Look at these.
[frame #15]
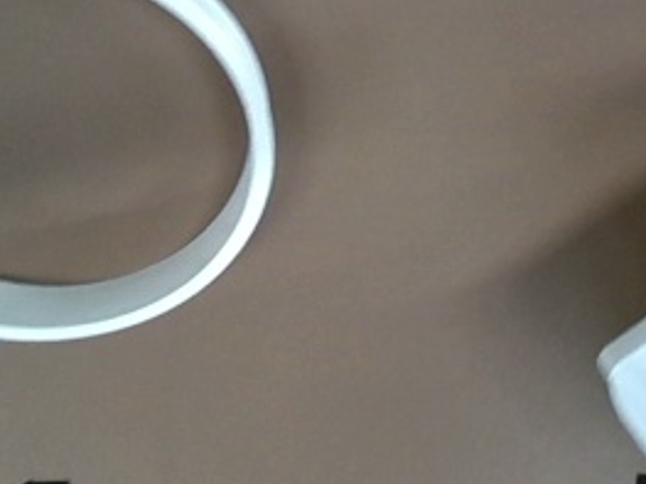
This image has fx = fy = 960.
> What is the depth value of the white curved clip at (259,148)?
~35.6 centimetres.
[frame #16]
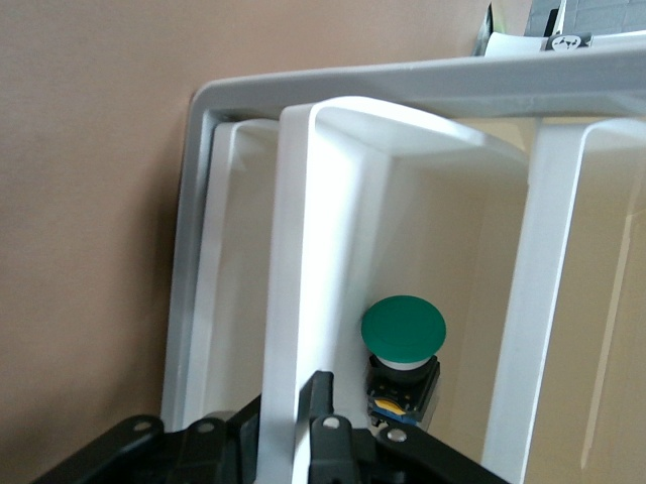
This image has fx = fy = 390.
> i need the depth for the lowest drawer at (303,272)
~12.1 centimetres.
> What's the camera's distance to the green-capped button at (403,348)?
~18.3 centimetres.
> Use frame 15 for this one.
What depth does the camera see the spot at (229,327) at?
~42.5 centimetres.
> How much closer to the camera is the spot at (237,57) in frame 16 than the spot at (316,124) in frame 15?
17.3 centimetres.
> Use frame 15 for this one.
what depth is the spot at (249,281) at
~41.2 centimetres.
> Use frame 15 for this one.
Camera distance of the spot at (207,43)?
~33.0 centimetres.
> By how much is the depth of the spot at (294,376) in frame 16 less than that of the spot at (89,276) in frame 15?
27.6 centimetres.
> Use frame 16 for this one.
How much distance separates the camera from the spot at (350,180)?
~15.1 centimetres.
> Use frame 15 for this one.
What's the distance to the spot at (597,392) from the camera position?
~47.8 centimetres.
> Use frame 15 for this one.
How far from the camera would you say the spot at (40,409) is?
~43.5 centimetres.
